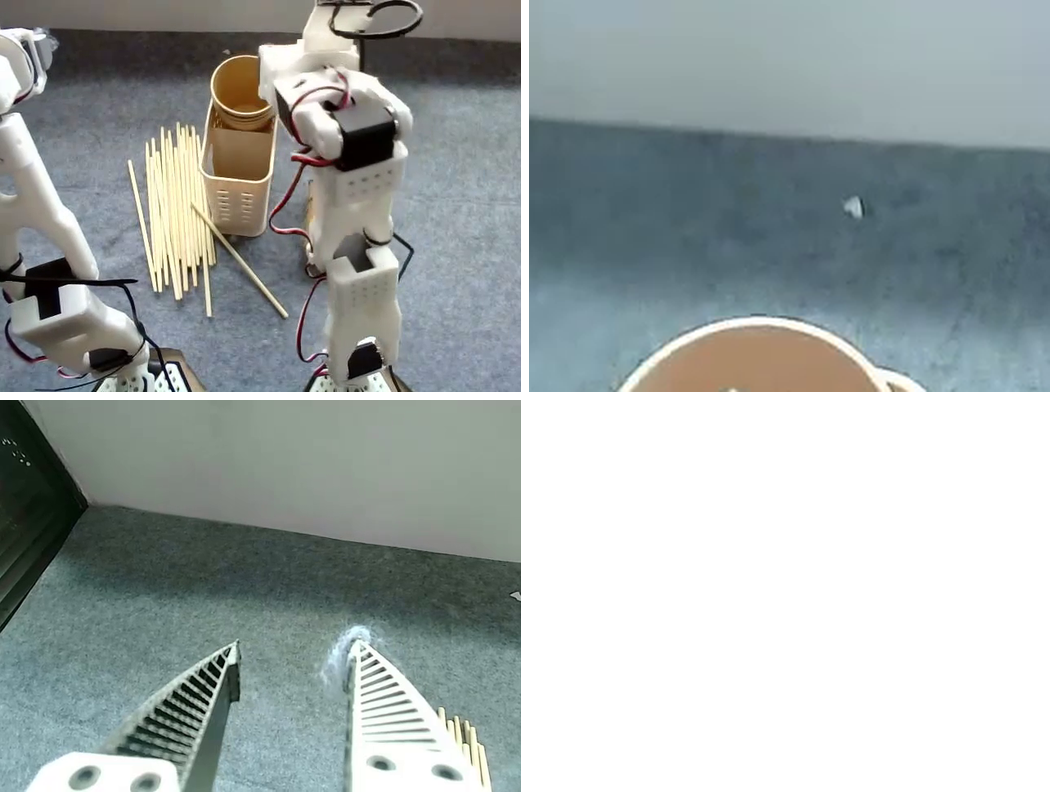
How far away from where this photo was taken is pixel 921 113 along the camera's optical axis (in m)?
0.465

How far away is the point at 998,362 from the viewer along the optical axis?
1.304 feet

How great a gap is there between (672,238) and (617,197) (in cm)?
4.7

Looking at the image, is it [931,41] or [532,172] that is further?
[532,172]

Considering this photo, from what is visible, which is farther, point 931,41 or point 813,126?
point 813,126

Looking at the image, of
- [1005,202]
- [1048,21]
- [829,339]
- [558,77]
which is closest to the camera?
[829,339]

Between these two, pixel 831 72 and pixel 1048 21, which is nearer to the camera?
pixel 1048 21

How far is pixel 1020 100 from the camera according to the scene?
0.443m

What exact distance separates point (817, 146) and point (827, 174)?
2.1 cm

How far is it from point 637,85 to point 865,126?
0.126 m

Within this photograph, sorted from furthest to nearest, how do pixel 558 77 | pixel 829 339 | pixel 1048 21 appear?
pixel 558 77, pixel 1048 21, pixel 829 339

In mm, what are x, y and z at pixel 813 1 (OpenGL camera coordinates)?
(11, 90, -424)

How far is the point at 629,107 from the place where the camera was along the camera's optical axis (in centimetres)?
51.6

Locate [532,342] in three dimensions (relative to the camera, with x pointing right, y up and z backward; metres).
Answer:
(-0.129, -0.074, -0.453)

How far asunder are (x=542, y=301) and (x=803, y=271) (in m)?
0.137

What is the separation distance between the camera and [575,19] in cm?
46.8

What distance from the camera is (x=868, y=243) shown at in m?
0.451

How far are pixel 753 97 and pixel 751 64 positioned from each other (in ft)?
0.075

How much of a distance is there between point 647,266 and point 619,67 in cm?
10.9

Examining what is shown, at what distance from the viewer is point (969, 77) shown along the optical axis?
1.439 feet

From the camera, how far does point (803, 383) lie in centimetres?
22.0

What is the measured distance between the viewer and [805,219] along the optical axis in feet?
1.534

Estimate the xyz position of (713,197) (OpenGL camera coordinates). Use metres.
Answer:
(-0.041, -0.001, -0.489)
